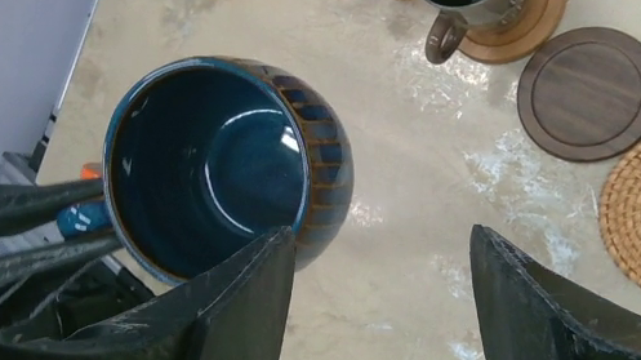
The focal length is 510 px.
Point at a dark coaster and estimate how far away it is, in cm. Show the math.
Pixel: (590, 90)
Edge pixels: (590, 27), (590, 160)
Size in pixels = 160 - 27 = 133 px
Physical size: about 8.8 cm
Distance from the camera = focal length * physical size / size in pixels = 510 * 8.8 / 133 = 33.7 cm
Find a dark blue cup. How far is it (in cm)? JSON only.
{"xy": [226, 150], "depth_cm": 20.0}
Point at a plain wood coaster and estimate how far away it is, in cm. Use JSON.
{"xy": [486, 47], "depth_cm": 36.4}
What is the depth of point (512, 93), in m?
0.360
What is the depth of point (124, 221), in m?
0.171
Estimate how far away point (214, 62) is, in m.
0.163
